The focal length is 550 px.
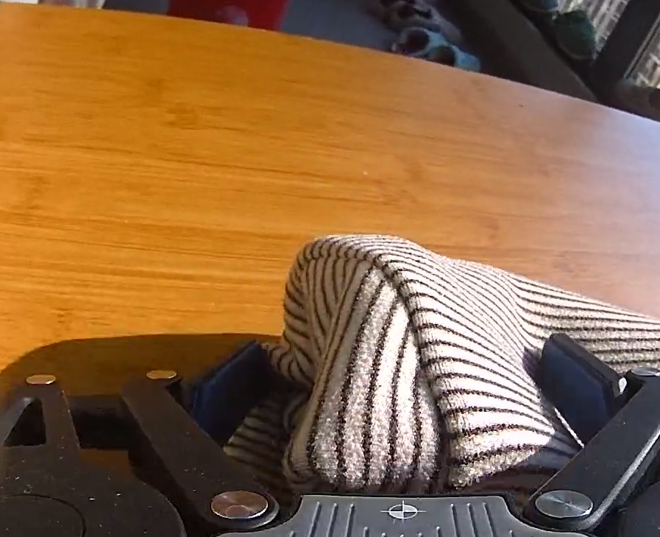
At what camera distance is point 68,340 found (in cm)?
16.1

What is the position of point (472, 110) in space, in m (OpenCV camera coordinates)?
(0.090, -0.100, 0.335)

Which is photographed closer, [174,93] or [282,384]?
[282,384]

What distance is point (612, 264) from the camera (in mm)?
267

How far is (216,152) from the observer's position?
23.9cm

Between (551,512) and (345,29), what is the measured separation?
172.4 centimetres

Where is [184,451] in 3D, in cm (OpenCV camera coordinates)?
(-2.2, 2.7, 7.6)

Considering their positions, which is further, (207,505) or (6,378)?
(6,378)

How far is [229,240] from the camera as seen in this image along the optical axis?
0.209 meters

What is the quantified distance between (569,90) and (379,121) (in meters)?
1.347

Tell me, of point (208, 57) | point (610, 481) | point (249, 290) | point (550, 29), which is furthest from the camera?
point (550, 29)

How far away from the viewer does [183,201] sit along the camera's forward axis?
21.5 cm

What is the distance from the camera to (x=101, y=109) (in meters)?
0.236

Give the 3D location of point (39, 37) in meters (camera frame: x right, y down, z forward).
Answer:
(-0.169, -0.123, 0.261)

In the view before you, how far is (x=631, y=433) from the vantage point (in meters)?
0.075

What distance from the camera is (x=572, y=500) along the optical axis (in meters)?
0.061

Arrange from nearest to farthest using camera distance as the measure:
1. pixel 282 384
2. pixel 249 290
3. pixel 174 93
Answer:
pixel 282 384
pixel 249 290
pixel 174 93

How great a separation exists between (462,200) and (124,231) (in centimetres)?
16.0

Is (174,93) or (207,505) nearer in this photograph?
(207,505)

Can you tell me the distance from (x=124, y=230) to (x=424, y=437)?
0.141 m

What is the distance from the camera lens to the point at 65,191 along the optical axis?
0.199m

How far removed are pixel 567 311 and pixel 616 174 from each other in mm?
230
